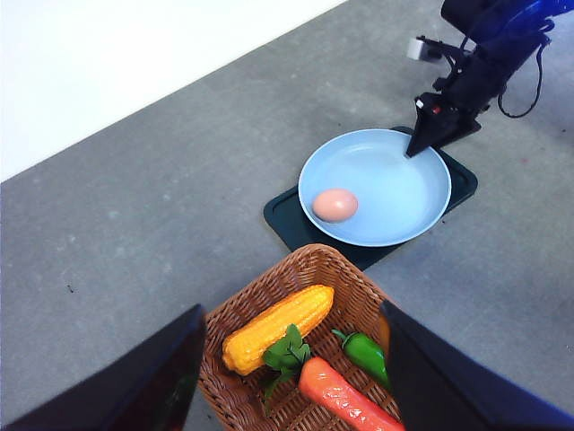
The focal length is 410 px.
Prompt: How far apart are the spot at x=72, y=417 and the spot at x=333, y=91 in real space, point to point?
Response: About 0.733 m.

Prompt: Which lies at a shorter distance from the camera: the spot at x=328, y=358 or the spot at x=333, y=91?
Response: The spot at x=328, y=358.

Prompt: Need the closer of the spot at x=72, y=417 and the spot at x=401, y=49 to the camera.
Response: The spot at x=72, y=417.

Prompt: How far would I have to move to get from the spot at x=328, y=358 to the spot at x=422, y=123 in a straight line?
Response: About 0.344 m.

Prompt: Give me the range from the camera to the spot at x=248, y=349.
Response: About 0.413 m.

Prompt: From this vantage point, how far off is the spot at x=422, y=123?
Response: About 0.575 m.

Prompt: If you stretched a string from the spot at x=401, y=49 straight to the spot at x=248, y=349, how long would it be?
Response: About 0.649 m.

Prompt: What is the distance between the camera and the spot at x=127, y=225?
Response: About 0.611 m.

